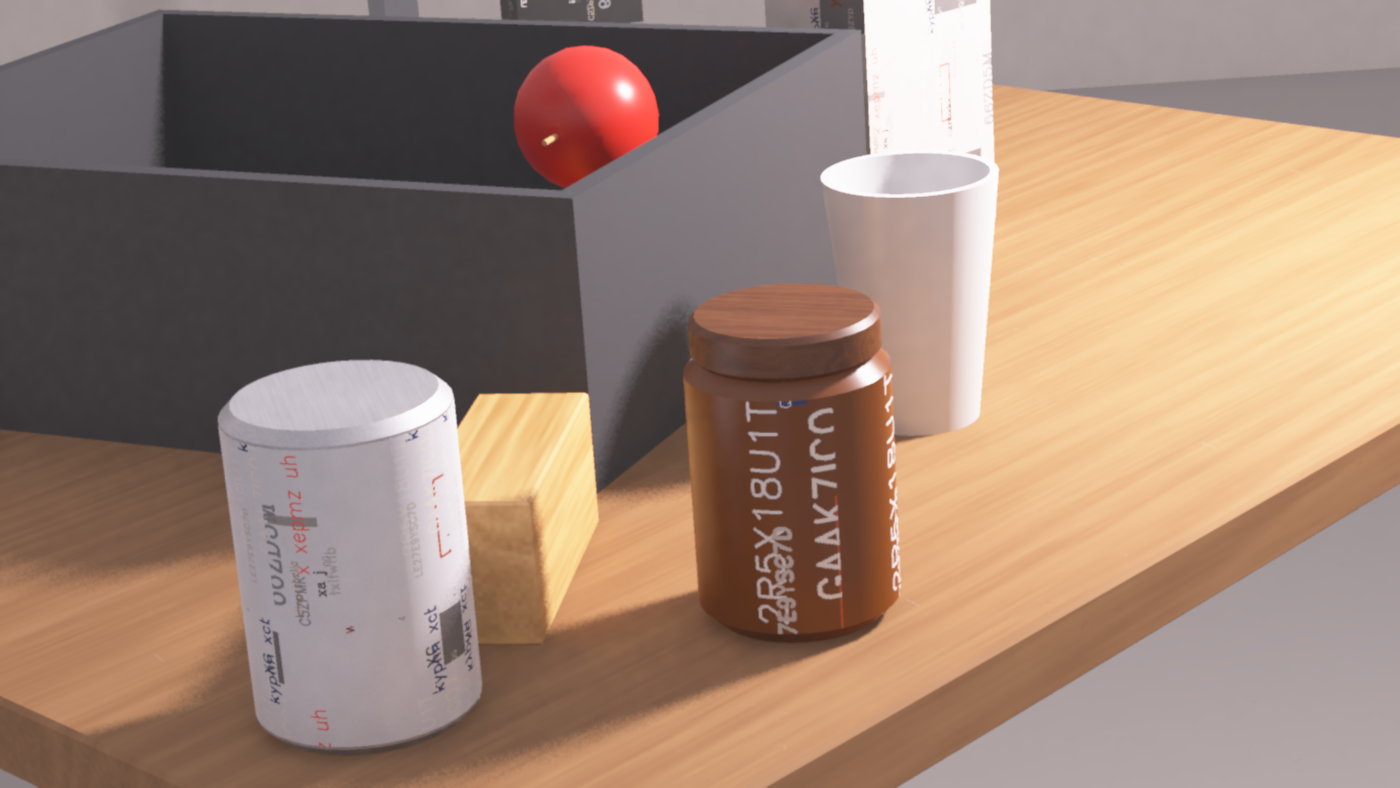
Question: Could you figure out which of the surface at (308,317) and the block at pixel (525,508) is farther away?
Answer: The surface at (308,317).

Question: Depth reading at the surface at (242,9) (mm)? Roughly is fine. Say it as you would aloud.
Answer: Four thousand six hundred forty-one millimetres.

Question: Less than 3000 millimetres between the lens and the cup at pixel (920,272)? True or false?
Answer: True.

Question: Is it more than 370 millimetres from the camera to the jar at pixel (792,462)? True or false?
Answer: True.

Question: Which object lies further away from the lens, the surface at (658,60) or the can at pixel (352,555)?
Answer: The surface at (658,60).

Question: Looking at this photo, what's the depth of the surface at (39,282) (mm)? Roughly is fine. Say it as you would aloud.
Answer: One thousand one hundred forty-five millimetres.

Question: I want the one farther from the camera, the surface at (190,285) or the surface at (1300,103).
Answer: The surface at (1300,103).

Question: How distant is the cup at pixel (920,272) from the block at pixel (525,508) (mm)? Roughly is fine. Say it as you would aloud.
Answer: Two hundred thirty-one millimetres.

